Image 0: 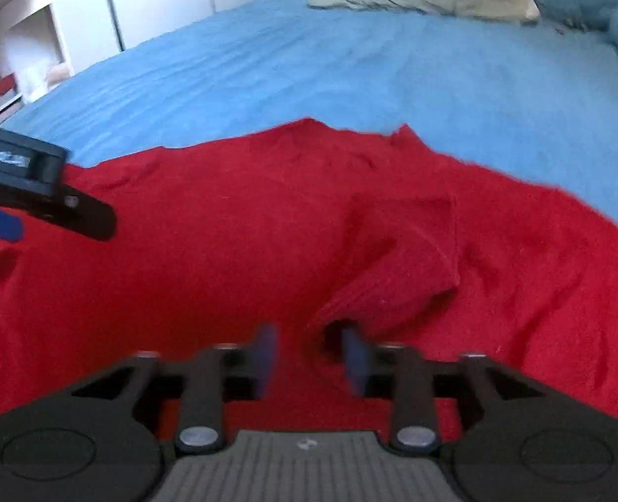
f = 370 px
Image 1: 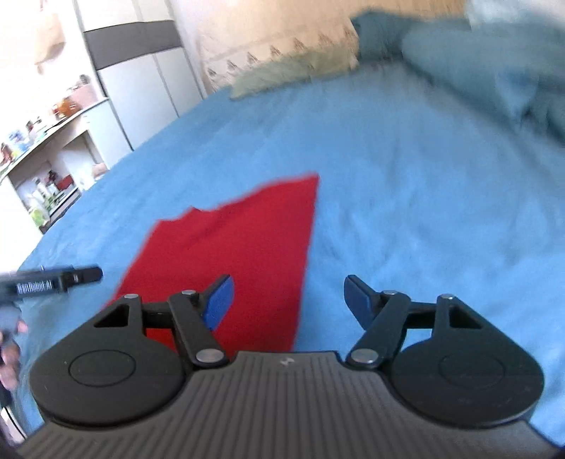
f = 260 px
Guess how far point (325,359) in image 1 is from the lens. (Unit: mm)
From where the picture was taken, point (325,359) in image 1 is about 58 millimetres away.
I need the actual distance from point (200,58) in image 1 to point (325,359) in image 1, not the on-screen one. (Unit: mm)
Taking depth into account, point (200,58) in image 1 and point (325,359) in image 1 are 1969 millimetres apart.
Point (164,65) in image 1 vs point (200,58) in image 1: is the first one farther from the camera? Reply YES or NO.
NO
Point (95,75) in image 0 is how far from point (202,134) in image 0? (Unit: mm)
Going straight from point (202,134) in image 0 to point (95,75) in image 0 covers 480 millimetres.
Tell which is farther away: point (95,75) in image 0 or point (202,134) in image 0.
Between point (202,134) in image 0 and point (95,75) in image 0, the one that lies farther from the camera is point (95,75) in image 0.
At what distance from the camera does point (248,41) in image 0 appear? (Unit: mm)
Point (248,41) in image 0 has a depth from the camera of 680 millimetres.
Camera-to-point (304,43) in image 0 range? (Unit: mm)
Point (304,43) in image 0 lies at roughly 628 millimetres from the camera.
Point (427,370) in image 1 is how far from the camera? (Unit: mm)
Point (427,370) in image 1 has a depth from the camera of 49 millimetres.
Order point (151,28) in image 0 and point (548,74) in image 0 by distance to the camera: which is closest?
Point (151,28) in image 0 and point (548,74) in image 0 differ in depth, and the closer of them is point (548,74) in image 0.
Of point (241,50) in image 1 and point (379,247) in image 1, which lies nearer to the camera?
Point (241,50) in image 1 and point (379,247) in image 1 differ in depth, and the closer of them is point (379,247) in image 1.
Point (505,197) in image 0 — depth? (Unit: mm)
Along the camera's viewing axis, point (505,197) in image 0 is 230 millimetres out.
